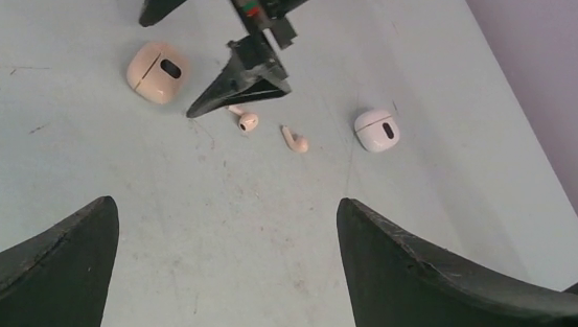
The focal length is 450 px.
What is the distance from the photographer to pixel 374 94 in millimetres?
545

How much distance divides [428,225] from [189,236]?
285 millimetres

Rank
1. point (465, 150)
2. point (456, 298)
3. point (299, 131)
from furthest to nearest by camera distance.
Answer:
point (465, 150)
point (299, 131)
point (456, 298)

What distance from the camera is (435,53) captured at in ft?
2.205

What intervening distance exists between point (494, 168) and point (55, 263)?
25.06 inches

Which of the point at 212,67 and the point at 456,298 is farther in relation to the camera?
the point at 212,67

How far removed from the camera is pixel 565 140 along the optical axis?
773mm

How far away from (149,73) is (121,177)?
85 mm

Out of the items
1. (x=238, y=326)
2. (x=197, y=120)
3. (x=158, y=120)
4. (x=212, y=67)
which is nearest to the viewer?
(x=238, y=326)

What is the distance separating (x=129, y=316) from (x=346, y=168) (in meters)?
0.260

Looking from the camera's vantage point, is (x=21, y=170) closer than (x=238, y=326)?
Yes

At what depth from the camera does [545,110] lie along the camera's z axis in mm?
788

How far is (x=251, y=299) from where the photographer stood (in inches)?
13.62

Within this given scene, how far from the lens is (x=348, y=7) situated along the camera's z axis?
58.6 centimetres

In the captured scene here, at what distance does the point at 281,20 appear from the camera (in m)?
0.254

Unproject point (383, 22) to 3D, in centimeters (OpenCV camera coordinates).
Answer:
(12.4, -19.0, 62.0)

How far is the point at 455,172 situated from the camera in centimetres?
58.2

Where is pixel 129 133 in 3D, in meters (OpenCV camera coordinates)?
(-0.124, -0.024, 0.335)

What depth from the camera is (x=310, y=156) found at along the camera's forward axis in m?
0.443

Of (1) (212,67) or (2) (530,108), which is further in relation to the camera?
(2) (530,108)

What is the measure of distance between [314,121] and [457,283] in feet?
1.266

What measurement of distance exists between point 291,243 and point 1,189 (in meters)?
0.228

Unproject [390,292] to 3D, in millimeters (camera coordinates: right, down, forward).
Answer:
(22, 29, 106)
